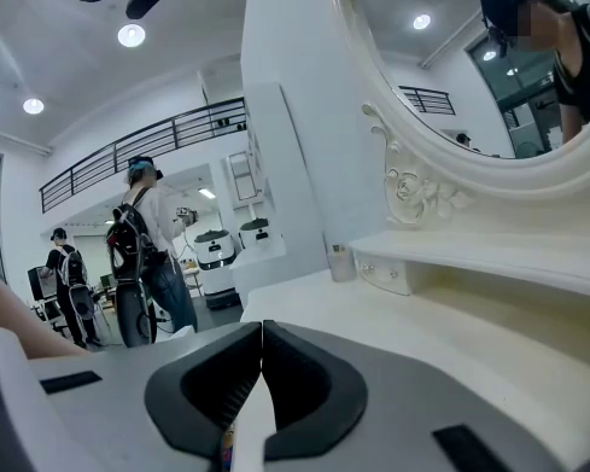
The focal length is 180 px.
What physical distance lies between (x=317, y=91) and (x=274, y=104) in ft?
1.752

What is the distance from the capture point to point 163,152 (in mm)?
2662

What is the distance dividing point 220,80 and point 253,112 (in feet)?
12.726

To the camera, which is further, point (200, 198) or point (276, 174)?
point (200, 198)

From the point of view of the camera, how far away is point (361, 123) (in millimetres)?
449

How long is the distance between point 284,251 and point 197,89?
4.089 metres

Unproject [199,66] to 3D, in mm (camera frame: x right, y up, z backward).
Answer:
(-1930, 3752, -2762)

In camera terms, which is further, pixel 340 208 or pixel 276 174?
pixel 276 174

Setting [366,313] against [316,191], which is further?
[316,191]

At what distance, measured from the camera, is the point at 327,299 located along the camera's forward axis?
0.387 m

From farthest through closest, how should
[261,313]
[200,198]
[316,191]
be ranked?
[200,198], [316,191], [261,313]

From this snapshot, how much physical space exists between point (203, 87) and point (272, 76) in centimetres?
320.9

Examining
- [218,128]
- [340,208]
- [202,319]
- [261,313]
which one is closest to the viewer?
[261,313]

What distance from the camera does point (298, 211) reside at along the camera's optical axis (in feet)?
3.490

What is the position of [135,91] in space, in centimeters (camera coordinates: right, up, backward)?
(-342.3, 331.7, -245.5)

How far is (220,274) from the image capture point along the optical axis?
227.5 cm

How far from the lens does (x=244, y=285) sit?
3.389ft

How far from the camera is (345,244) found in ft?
1.522

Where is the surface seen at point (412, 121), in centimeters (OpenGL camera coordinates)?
(23.2, 21.4, -29.6)

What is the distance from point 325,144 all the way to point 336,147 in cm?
10.5

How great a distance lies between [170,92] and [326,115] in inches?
169.51

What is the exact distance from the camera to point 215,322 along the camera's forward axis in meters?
1.884

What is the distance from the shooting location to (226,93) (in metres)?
3.290
